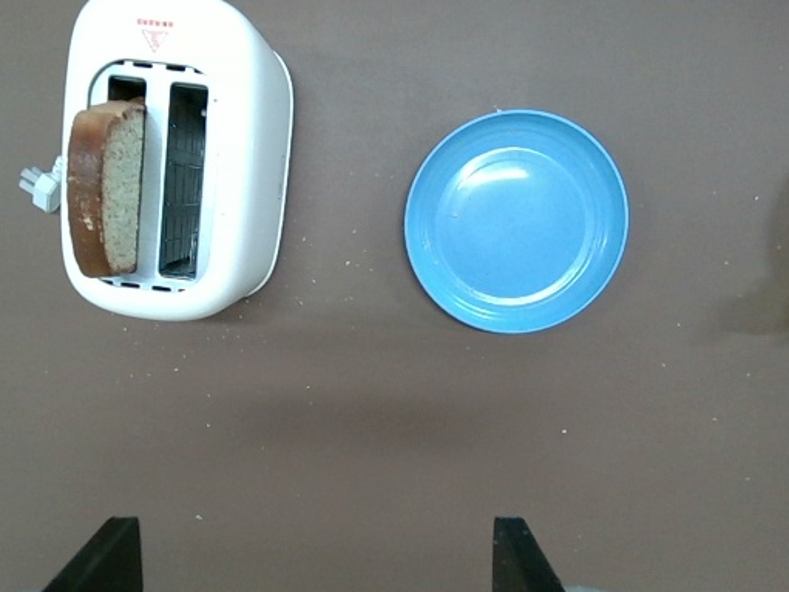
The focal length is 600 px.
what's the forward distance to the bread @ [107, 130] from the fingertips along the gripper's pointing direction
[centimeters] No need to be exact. about 18 centimeters
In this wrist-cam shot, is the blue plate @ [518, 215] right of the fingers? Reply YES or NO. YES
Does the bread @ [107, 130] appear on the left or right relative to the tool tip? left
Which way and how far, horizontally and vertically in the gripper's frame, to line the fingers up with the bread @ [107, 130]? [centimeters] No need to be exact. 13 centimeters left and 14 centimeters up
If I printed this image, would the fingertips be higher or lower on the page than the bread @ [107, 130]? lower
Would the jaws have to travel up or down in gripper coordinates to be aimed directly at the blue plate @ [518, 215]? up
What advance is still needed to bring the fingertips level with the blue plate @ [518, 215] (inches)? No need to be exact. about 16 inches
